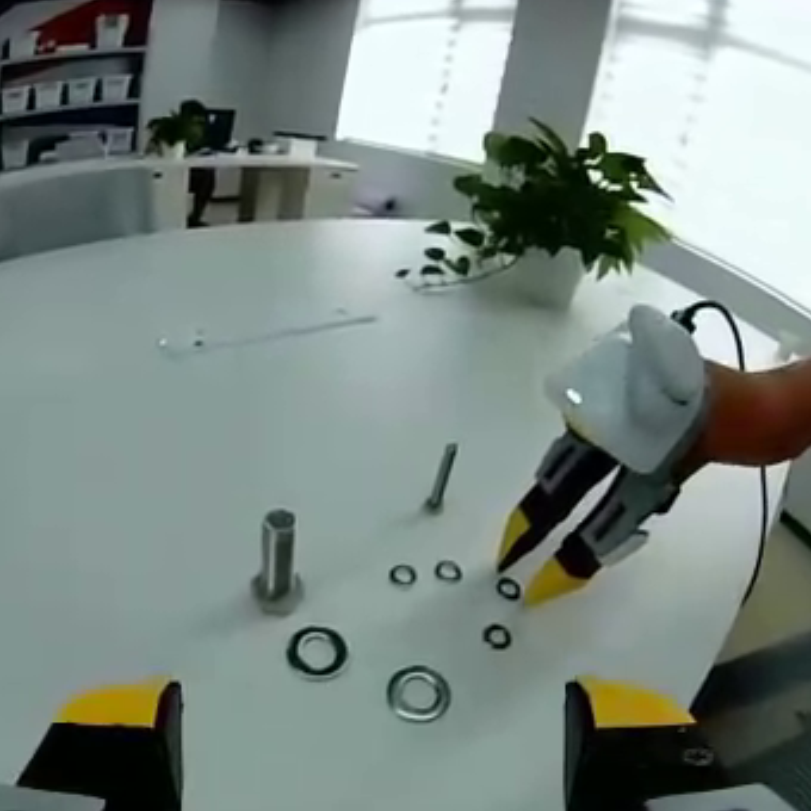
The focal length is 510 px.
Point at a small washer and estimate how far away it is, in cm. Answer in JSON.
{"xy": [304, 635], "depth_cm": 28.8}
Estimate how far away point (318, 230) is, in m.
1.13
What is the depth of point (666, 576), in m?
0.37
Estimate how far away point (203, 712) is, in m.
0.24
